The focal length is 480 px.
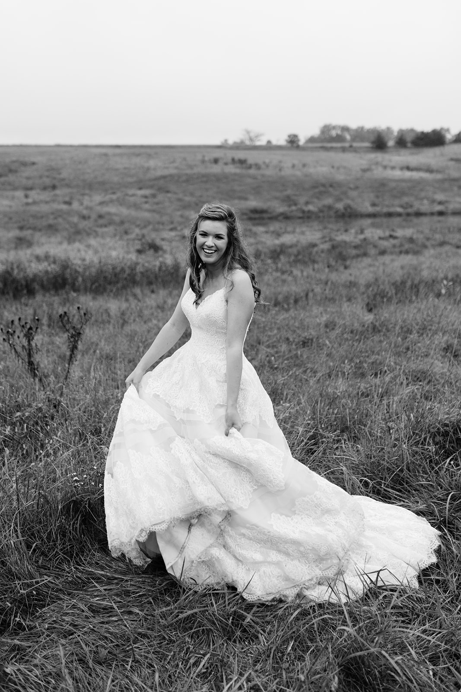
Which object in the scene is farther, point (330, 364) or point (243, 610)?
point (330, 364)

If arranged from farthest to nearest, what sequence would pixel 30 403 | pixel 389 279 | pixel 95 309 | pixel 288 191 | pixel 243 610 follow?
pixel 288 191 → pixel 389 279 → pixel 95 309 → pixel 30 403 → pixel 243 610

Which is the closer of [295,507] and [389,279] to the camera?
[295,507]

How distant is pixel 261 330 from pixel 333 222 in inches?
809

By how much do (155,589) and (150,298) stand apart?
7.69m

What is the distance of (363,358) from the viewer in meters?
5.91

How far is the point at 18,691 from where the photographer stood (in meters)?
2.11

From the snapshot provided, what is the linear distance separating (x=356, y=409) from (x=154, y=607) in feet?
8.42

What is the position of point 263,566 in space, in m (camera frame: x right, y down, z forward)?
(0.19, 1.24, 2.68)

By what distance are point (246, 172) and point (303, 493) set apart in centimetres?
4120

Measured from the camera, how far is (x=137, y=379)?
128 inches

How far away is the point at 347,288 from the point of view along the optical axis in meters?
10.2

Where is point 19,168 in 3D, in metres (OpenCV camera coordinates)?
(-17.30, -14.52, 38.91)

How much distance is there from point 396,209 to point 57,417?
29.8 meters

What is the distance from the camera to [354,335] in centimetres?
684

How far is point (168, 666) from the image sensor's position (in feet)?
7.22

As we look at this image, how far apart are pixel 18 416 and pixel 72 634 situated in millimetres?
2223

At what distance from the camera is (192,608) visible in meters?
2.54

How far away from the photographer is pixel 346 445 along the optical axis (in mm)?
3971

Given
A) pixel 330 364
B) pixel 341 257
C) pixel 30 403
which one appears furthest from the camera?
pixel 341 257

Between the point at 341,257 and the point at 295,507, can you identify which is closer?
the point at 295,507

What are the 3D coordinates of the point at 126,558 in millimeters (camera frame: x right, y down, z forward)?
(-641, 1307, 2926)

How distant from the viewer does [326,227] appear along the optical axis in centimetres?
2361
